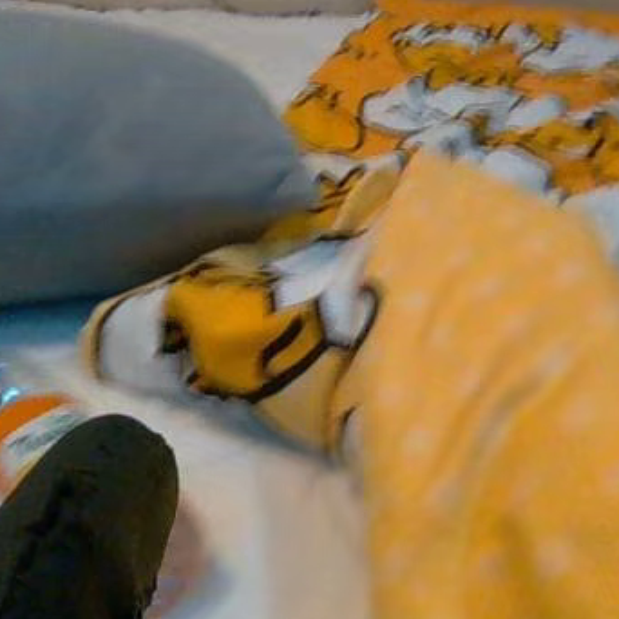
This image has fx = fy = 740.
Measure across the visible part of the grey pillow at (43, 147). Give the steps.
Actual span ~ 15.6 cm
Endpoints: (38, 16), (49, 300)
Span in the image = sqrt((49 - 38)**2 + (300 - 16)**2) = 284 px
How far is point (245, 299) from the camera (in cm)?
34.3
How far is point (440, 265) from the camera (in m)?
0.298
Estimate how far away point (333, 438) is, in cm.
32.3
